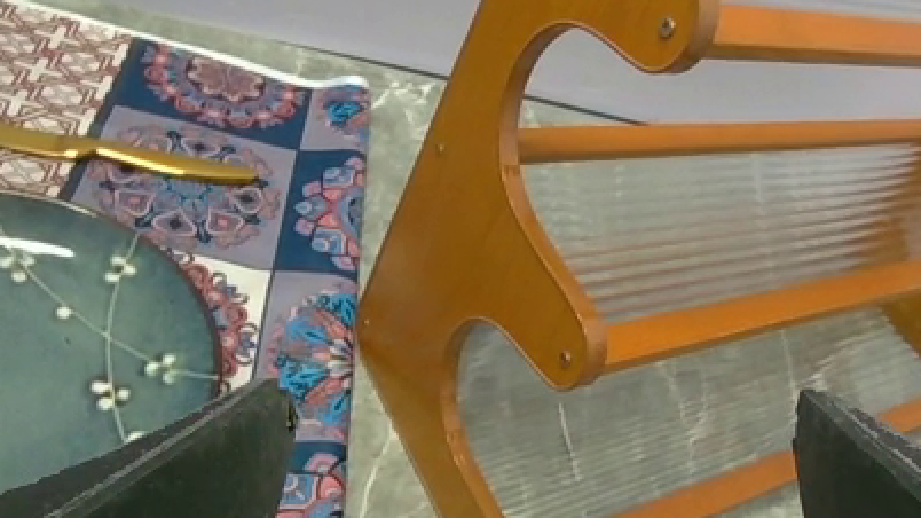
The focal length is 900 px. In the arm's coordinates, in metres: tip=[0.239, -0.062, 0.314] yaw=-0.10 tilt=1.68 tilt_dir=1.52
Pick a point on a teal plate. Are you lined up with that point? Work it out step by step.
Teal plate: pixel (26, 338)
Spot straight below the gripper: below the picture
Gap right in the picture ≈ -0.160 m
Gap up in the picture ≈ 0.204 m
Picture right, in the arm's axes = (cos(yaw), sin(yaw)) = (cos(-0.10), sin(-0.10)) = (0.995, -0.100)
Picture up, in the arm's axes = (-sin(yaw), cos(yaw)) = (0.100, 0.995)
Move = gap right × picture right + gap up × picture up = -0.160 × (0.995, -0.100) + 0.204 × (0.100, 0.995) = (-0.139, 0.219) m
New position = tip + move = (0.239, -0.062) + (-0.139, 0.219) = (0.100, 0.157) m
Distance to move = √((-0.139)² + 0.219²) = 0.259 m
Lined up (within 0.02 m)? 0.259 ≥ 0.02, so no
